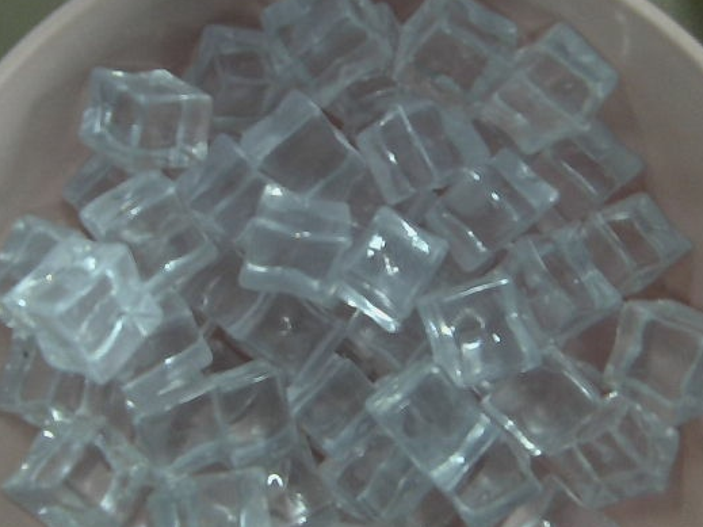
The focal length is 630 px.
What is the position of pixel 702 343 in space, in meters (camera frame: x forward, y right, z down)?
(0.152, 0.082, 0.019)

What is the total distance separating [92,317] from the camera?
0.494 feet

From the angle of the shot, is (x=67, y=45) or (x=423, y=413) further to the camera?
(x=423, y=413)

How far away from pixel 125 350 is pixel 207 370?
0.02 m

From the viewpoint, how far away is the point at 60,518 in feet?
0.51

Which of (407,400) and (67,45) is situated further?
(407,400)

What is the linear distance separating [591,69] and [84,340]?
0.14 meters

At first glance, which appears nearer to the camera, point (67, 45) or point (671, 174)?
point (67, 45)

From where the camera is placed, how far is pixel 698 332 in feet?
0.50

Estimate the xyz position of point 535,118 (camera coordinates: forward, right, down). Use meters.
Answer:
(0.156, 0.046, -0.036)

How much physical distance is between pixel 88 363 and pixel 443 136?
0.343 ft

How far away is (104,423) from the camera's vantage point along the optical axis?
0.16 m

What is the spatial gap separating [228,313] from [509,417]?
77 millimetres

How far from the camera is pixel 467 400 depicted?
0.533 feet

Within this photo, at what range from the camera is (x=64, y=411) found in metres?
0.16

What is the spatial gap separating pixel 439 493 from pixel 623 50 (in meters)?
0.12

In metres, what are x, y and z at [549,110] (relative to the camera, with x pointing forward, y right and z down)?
(0.155, 0.049, -0.038)

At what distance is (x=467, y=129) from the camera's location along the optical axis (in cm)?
15.8

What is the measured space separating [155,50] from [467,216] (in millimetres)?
88

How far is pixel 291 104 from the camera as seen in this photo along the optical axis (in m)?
0.15

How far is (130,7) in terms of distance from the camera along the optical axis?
13.5 cm
